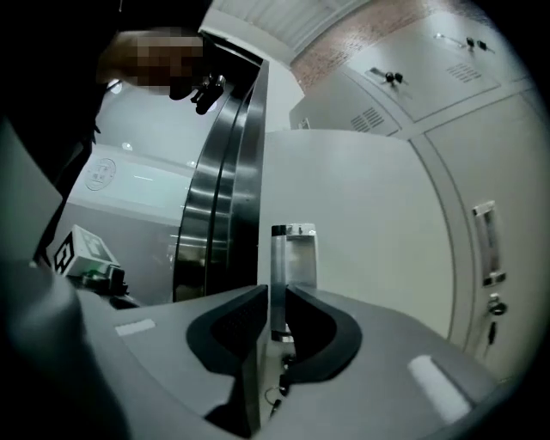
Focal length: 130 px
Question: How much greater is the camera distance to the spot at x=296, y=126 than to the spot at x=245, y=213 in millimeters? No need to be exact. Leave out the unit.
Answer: 172

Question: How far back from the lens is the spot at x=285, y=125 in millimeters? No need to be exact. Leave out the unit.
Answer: 523

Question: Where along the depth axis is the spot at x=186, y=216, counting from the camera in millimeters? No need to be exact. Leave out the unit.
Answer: 367

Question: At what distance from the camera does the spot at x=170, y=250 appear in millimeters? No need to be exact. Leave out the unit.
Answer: 319

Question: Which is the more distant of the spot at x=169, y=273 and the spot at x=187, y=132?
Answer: spot at x=187, y=132

